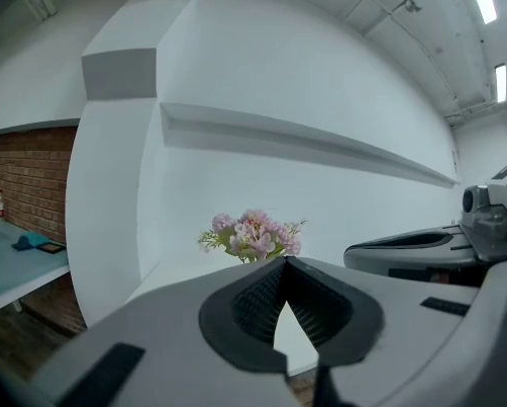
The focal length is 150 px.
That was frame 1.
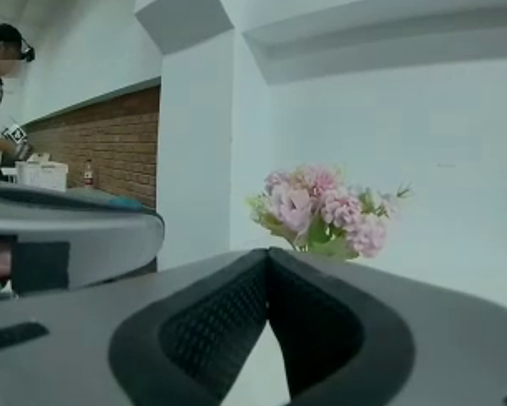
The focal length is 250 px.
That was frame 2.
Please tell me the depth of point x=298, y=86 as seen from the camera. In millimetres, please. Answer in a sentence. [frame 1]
The camera sees point x=298, y=86 at a depth of 649 millimeters.
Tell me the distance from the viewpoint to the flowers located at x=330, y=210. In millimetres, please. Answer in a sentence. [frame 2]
The scene depth at the flowers located at x=330, y=210 is 235 millimeters.
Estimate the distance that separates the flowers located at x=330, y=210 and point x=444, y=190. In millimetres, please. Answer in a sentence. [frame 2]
The flowers located at x=330, y=210 and point x=444, y=190 are 554 millimeters apart.
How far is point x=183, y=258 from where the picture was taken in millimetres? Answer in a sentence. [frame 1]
Point x=183, y=258 appears at a camera distance of 725 millimeters.
